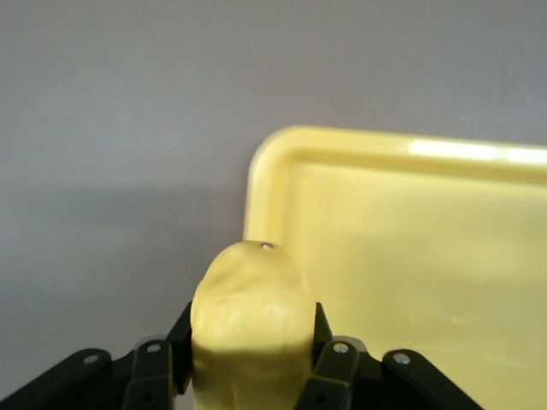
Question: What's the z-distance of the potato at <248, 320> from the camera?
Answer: ~113 millimeters

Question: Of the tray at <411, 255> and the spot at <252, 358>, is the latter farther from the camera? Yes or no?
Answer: no

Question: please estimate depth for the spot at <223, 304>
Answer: ~117 millimeters

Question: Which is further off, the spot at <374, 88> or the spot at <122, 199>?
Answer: the spot at <122, 199>

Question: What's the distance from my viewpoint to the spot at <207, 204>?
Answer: ~276 millimeters

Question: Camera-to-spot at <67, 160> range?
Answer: ~293 millimeters

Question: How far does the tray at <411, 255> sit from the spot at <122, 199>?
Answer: ~246 millimeters

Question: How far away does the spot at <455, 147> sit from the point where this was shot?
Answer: ~233 millimeters

